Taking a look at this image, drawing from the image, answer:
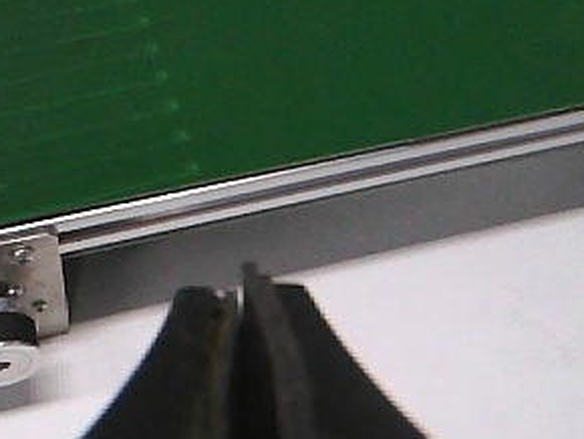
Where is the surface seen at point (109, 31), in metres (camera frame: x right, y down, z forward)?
(-0.071, -0.073, 0.377)

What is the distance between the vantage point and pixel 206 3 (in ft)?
1.281

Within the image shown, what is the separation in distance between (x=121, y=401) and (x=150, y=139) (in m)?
0.269

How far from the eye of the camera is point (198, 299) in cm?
10.9

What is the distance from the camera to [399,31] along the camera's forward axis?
1.275ft

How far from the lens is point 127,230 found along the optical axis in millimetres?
343

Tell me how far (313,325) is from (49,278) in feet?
0.848

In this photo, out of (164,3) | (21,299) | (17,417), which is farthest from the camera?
(164,3)

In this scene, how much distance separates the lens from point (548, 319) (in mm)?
406

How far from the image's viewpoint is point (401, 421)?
0.085 metres

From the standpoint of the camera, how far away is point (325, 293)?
0.404 meters

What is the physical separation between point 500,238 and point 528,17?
0.093m

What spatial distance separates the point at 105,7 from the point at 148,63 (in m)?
0.035

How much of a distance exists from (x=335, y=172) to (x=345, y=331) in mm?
73

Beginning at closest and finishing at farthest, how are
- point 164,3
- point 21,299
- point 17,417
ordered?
point 21,299, point 17,417, point 164,3

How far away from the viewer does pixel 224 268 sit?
16.01 inches

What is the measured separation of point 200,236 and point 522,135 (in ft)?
0.445

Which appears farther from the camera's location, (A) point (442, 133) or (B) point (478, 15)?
(B) point (478, 15)

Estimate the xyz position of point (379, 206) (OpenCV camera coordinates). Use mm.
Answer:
(37, -6, 429)

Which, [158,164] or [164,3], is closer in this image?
[158,164]

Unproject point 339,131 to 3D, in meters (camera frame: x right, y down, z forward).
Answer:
(0.017, -0.032, 0.358)

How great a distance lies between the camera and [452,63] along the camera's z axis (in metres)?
0.381

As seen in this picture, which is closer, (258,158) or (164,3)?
(258,158)
